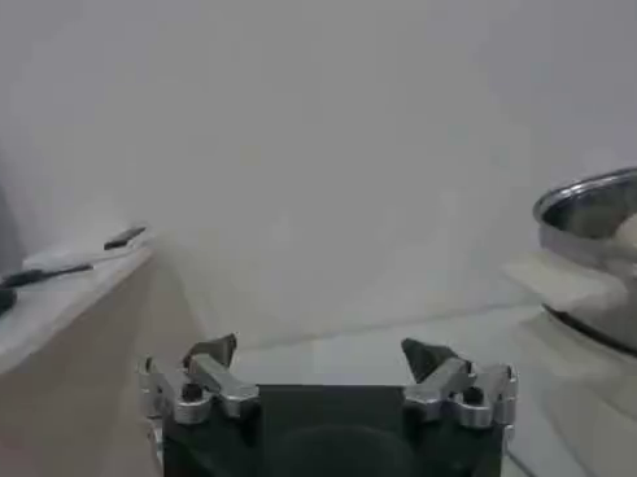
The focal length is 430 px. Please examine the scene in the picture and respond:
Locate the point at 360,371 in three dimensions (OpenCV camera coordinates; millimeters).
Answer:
(57, 183, 590)

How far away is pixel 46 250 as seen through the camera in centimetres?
67.0

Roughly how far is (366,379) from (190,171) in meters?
0.394

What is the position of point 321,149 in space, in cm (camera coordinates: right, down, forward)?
(0.3, -12.9, 62.4)

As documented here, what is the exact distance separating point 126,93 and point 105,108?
40mm

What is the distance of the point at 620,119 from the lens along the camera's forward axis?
1.945 feet

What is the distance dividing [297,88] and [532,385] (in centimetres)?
48.0

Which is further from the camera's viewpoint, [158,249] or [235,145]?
[158,249]

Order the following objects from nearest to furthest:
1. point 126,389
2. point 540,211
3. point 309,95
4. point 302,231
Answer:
point 540,211
point 309,95
point 302,231
point 126,389

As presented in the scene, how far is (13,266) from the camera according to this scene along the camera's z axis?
0.693m

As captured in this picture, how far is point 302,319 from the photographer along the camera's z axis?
0.697 metres

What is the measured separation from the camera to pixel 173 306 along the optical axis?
27.74 inches

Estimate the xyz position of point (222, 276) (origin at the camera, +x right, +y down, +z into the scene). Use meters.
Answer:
(-0.155, 0.062, 0.686)

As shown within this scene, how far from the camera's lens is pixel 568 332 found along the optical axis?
0.339 metres

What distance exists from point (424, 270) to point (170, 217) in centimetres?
40.4

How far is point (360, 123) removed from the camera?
61.2cm

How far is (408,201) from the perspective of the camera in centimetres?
63.8

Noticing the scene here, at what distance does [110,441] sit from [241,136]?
0.625m

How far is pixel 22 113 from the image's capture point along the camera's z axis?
0.629 metres

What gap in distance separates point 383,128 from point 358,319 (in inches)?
11.72

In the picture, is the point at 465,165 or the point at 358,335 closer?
the point at 465,165

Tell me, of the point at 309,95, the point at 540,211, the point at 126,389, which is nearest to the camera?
the point at 540,211
